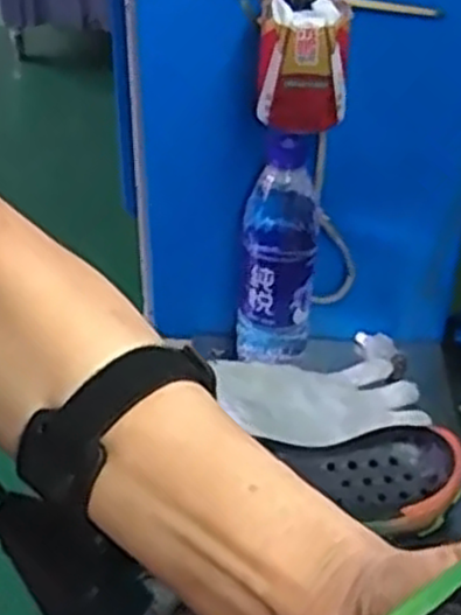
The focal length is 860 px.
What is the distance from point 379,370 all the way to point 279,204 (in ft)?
0.580

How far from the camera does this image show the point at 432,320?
2.745 ft

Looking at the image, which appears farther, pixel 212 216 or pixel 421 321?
pixel 421 321

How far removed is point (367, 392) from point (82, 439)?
0.472 meters

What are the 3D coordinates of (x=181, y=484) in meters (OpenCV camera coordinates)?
(-0.016, 0.058, 0.293)

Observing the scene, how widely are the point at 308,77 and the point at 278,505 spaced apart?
39.1 centimetres

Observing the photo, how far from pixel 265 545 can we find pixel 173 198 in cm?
50.6

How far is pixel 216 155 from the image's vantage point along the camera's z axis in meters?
0.712

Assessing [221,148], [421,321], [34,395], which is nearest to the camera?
[34,395]

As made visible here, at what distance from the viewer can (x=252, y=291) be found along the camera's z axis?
730 mm

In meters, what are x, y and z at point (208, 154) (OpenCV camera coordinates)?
(-0.019, -0.129, 0.715)

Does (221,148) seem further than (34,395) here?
Yes

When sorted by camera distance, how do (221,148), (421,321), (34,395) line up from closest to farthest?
1. (34,395)
2. (221,148)
3. (421,321)

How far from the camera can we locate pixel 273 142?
675 millimetres

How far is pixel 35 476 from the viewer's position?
1.061ft

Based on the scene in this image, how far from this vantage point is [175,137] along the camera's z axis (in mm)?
716

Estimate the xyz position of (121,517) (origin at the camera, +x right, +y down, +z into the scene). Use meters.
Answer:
(-0.037, 0.071, 0.306)

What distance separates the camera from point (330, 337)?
829 millimetres

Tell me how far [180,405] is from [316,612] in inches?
3.41

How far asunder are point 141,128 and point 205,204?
85 mm

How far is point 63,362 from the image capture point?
32.7 cm

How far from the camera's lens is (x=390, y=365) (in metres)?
0.779
